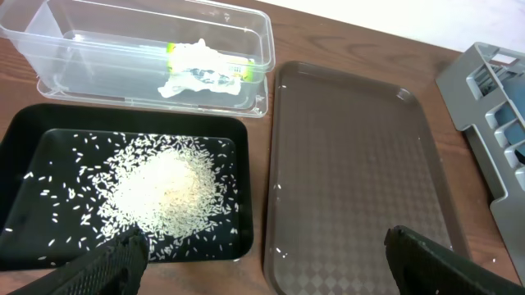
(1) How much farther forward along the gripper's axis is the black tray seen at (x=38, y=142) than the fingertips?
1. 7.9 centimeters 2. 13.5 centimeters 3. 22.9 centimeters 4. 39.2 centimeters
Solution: 3
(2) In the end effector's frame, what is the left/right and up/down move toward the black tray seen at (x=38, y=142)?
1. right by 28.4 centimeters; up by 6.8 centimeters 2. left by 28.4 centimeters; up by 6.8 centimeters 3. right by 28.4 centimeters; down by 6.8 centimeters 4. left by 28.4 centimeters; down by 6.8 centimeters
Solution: 4
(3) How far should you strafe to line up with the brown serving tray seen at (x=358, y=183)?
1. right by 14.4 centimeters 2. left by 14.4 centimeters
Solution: 1
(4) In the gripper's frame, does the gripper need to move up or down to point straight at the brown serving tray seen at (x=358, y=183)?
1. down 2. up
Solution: 1
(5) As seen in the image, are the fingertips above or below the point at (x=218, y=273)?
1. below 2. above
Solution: 2
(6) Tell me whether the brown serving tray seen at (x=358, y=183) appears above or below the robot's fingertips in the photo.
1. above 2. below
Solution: 1
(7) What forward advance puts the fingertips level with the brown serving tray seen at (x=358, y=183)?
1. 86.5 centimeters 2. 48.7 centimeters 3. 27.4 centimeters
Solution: 3
